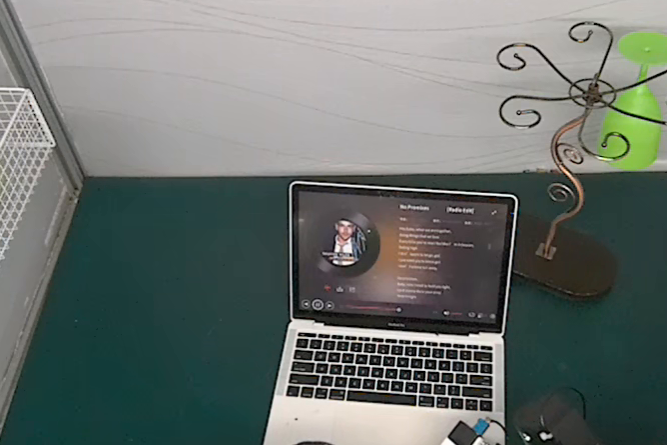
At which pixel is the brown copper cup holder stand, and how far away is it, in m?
(598, 96), 0.887 m
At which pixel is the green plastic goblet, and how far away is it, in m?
(631, 117), 0.861 m
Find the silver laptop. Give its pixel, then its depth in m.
(397, 344), 1.019 m
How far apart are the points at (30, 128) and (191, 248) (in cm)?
42.2
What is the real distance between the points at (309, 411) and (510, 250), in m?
0.344
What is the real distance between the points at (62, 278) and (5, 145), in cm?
43.9
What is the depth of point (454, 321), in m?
1.021
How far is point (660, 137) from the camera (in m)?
0.994
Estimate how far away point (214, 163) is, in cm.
125.2
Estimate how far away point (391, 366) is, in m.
1.001
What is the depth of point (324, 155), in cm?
123.2
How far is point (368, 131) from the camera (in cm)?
121.0
